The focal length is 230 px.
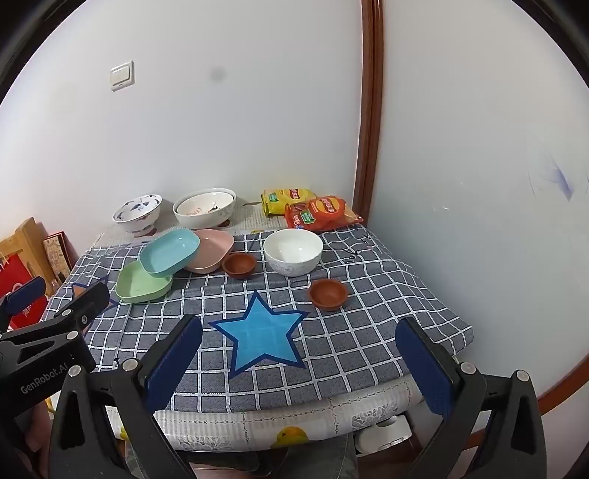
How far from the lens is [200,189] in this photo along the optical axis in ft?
2.351

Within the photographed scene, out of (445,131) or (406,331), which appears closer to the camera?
(406,331)

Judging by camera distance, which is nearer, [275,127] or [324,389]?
[324,389]

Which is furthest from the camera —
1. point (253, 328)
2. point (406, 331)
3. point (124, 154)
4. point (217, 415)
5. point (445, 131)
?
point (124, 154)

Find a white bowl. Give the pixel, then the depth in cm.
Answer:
(293,251), 51.0 cm

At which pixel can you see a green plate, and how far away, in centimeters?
[143,283], 43.0 centimeters

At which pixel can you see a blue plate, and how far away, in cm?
[169, 252], 48.3 cm

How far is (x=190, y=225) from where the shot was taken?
0.590 meters

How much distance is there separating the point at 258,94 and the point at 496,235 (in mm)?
720

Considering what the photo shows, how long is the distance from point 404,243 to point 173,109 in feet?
2.702

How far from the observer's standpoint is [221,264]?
0.482m

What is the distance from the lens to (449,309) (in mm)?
448

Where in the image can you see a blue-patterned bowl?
(138, 214)

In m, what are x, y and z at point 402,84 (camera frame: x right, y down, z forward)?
(0.305, -0.454, 0.496)

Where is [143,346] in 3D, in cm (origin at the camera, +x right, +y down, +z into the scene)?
(-26.7, 18.3, 30.8)

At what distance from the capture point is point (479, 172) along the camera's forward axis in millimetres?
335

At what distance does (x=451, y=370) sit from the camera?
60 mm

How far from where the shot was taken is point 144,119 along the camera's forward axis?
0.544 metres

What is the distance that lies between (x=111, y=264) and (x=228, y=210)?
0.371m

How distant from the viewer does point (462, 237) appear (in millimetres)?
409

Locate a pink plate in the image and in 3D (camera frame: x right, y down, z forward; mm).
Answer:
[212,249], at (-201, 24, 539)

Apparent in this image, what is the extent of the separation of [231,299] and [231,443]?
0.862ft
